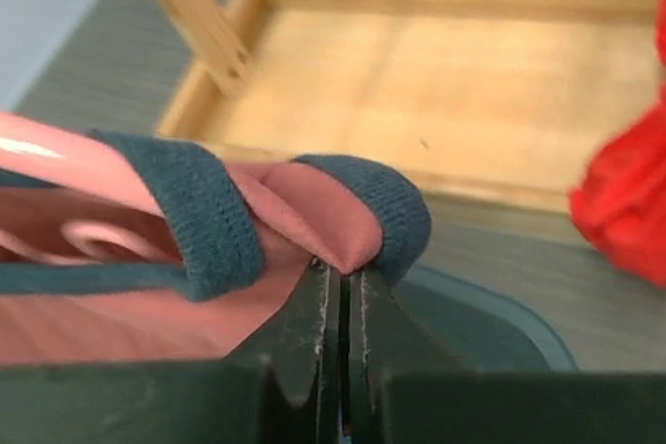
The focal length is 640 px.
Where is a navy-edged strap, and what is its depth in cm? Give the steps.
Pixel: (378, 185)
Opposite edges: (342, 156), (419, 256)
Apparent span = sqrt((419 - 342)**2 + (256 - 156)**2) = 126 px
True span ~ 3.0 cm
Distance = focal length * true span / apparent span = 640 * 3.0 / 126 = 15.2 cm
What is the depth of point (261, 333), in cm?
9.8
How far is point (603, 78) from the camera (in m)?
0.54
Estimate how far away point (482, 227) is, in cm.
50.9
